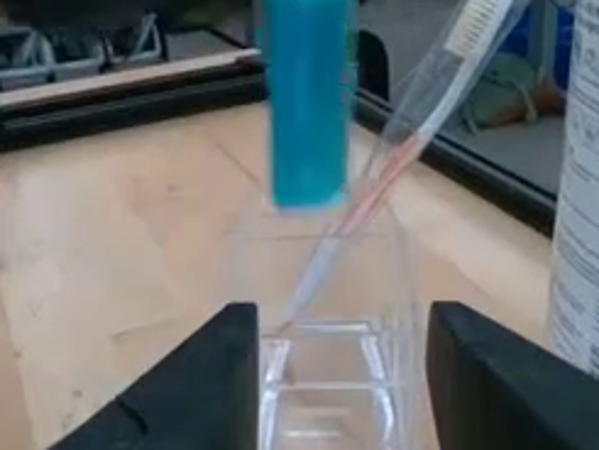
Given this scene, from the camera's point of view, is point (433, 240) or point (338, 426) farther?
point (433, 240)

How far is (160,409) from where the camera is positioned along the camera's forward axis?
2.87 inches

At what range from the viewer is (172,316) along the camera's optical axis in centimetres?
41.5

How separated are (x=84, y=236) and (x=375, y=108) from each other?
26.1 cm

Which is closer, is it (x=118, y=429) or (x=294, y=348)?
(x=118, y=429)

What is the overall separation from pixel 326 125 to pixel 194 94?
472mm

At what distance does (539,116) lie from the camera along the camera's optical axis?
2931 mm

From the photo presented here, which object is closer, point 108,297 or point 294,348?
point 294,348

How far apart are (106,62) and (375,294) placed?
1.947m

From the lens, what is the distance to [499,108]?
2.893 meters

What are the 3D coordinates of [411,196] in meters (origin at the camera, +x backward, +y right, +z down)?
(-0.530, 0.074, -0.019)

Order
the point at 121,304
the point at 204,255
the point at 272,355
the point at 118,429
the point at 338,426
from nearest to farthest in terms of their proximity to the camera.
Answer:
the point at 118,429 → the point at 338,426 → the point at 272,355 → the point at 121,304 → the point at 204,255

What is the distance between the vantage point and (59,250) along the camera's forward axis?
1.595 ft

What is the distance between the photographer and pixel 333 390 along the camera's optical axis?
0.355 metres

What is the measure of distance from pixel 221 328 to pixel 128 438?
0.030 meters

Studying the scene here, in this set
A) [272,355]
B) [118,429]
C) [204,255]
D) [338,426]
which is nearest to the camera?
[118,429]

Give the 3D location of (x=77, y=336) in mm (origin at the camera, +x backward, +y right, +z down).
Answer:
(-403, -115, 57)

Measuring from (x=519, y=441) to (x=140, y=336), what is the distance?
340 mm

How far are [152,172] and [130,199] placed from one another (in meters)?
0.049

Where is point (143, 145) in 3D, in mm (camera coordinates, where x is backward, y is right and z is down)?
(-641, -129, -65)

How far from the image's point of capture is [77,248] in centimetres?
48.8

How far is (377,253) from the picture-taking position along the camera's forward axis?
0.463m

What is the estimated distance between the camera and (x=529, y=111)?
2.893 meters
